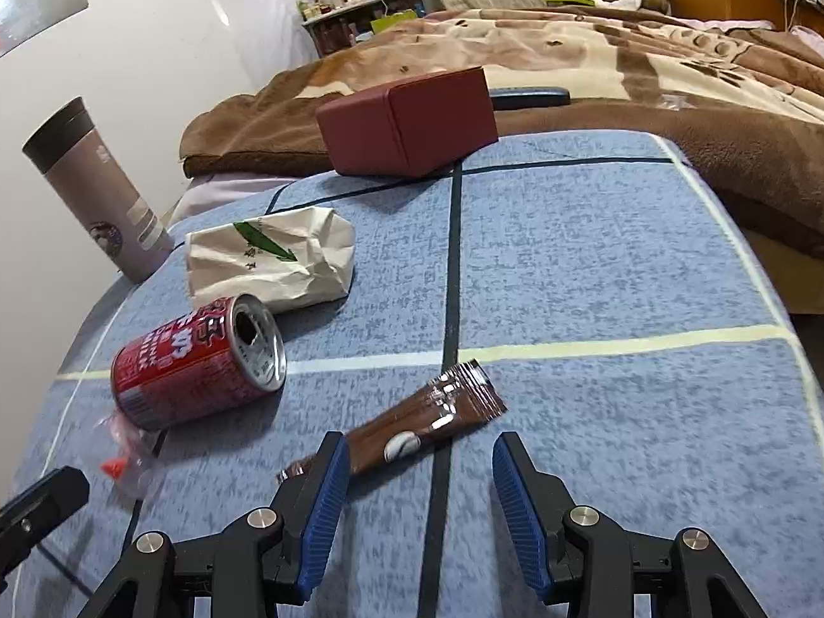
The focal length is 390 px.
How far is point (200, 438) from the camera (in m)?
0.175
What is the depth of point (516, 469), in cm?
10.0
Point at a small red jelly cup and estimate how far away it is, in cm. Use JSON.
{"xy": [120, 463], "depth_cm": 15.0}
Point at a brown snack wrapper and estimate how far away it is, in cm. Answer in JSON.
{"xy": [420, 427], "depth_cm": 14.0}
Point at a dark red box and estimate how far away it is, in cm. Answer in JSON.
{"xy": [411, 121], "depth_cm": 22.3}
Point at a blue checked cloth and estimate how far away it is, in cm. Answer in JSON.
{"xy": [585, 257], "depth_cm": 17.5}
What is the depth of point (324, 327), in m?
0.196
